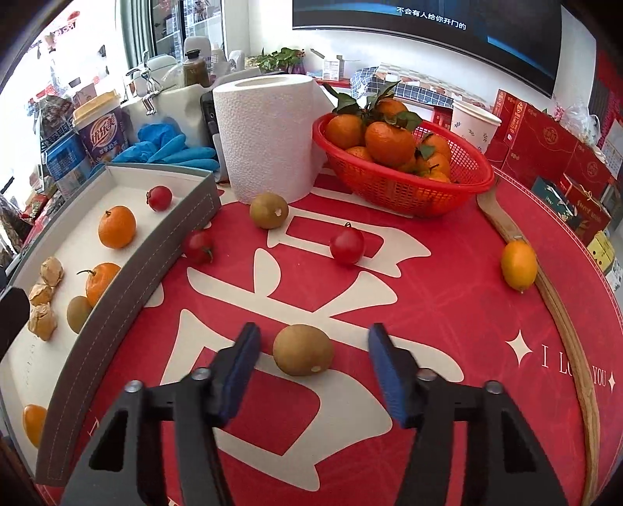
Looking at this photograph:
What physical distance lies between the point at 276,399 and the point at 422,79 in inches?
64.54

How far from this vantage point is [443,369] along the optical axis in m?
0.111

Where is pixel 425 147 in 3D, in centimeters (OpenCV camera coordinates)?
(10.3, -10.9, 18.4)

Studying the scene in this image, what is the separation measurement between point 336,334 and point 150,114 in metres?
0.305

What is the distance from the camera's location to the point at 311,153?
0.588ft

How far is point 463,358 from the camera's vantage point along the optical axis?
0.374ft

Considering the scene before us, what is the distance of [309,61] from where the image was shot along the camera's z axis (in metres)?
1.266

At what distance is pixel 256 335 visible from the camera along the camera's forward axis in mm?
111

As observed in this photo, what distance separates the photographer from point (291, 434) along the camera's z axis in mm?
94

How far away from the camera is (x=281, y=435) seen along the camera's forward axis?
0.093 metres

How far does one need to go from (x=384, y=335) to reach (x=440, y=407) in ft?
0.163

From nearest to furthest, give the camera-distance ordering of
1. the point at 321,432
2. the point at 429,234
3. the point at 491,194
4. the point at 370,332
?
the point at 321,432 < the point at 370,332 < the point at 429,234 < the point at 491,194

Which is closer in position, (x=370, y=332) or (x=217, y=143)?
(x=370, y=332)

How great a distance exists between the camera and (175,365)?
0.364 feet

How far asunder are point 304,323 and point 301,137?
128 mm

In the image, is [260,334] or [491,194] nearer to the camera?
[260,334]

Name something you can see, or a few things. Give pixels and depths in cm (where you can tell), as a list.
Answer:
- brown longan [303, 349]: 9.9 cm
- grey box lid tray [148, 272]: 12.8 cm
- kumquat [519, 265]: 12.7 cm
- wooden strip [561, 311]
- paper towel roll [269, 136]: 14.5 cm

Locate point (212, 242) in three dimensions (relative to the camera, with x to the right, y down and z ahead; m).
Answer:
(-0.069, -0.017, 0.152)
